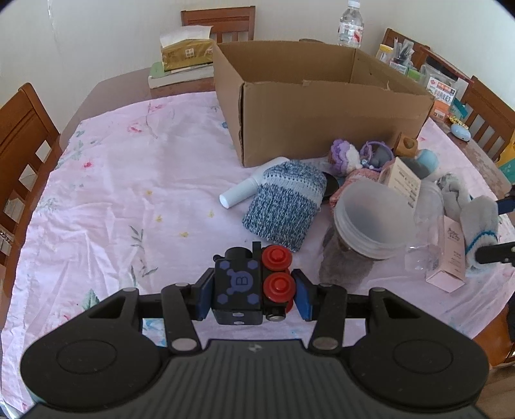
Would a line sliding down from the top of the photo reach the black toy train before the blue knit sock @ (x=283, y=206)?
Answer: no
If the blue knit sock @ (x=283, y=206) were moved to exactly where the black toy train is, would it look bigger in the photo?
Answer: yes
